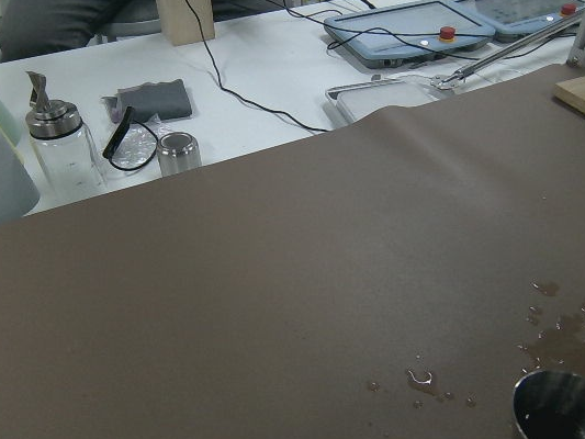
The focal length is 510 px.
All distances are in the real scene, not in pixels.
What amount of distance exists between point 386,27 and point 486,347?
32.55 inches

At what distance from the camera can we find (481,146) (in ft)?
1.890

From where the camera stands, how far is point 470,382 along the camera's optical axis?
351 mm

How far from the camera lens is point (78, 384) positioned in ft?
1.172

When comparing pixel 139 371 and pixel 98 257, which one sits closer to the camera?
pixel 139 371

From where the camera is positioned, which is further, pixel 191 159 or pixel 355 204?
pixel 191 159

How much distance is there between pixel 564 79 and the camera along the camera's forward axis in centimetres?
69.3

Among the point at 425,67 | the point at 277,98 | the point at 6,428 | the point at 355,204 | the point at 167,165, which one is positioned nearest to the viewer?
the point at 6,428

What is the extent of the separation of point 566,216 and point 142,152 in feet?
1.848

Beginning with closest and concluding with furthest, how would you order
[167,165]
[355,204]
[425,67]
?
[355,204] < [167,165] < [425,67]

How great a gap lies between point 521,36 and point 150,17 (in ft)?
2.852

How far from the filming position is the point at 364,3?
3.960 feet

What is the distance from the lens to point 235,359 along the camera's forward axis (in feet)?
1.214

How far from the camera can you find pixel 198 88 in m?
0.928

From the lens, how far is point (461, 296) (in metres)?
0.410

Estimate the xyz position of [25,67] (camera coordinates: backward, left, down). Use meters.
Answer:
(-1.008, 0.517, -0.295)

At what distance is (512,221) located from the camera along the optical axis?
0.479 metres

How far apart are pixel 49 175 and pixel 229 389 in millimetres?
332

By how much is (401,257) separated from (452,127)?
0.235 m

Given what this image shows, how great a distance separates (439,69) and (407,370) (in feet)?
2.390

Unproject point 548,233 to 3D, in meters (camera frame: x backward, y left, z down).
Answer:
(-0.465, -0.235, 0.013)

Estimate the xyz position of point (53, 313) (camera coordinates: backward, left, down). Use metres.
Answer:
(-0.407, 0.190, 0.075)

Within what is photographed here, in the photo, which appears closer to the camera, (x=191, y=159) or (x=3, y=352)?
(x=3, y=352)
